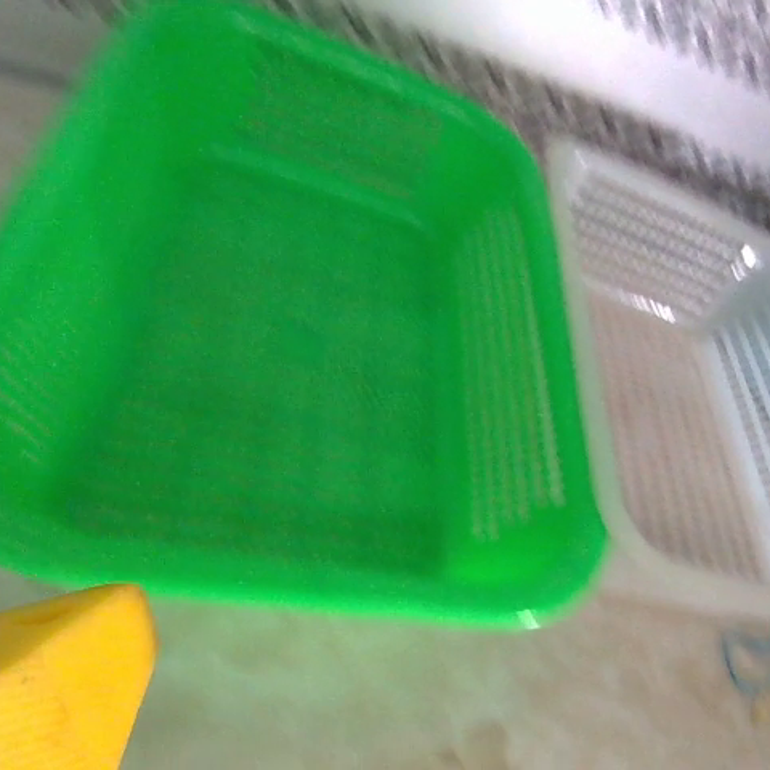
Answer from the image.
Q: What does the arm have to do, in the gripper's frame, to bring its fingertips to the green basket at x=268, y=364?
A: 0.114 m left, 0.073 m down and 0.260 m forward
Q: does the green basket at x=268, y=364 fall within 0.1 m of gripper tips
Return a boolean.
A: false
